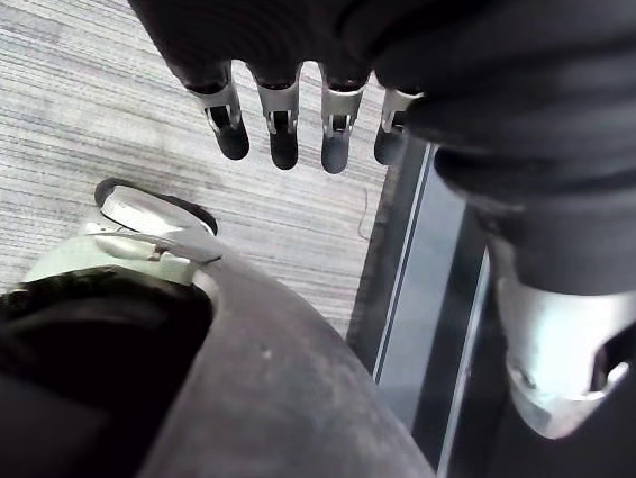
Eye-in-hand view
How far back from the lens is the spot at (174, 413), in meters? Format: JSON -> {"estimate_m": 0.088}
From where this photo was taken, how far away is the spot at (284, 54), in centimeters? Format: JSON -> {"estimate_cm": 8.2}
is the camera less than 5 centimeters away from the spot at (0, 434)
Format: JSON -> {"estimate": false}
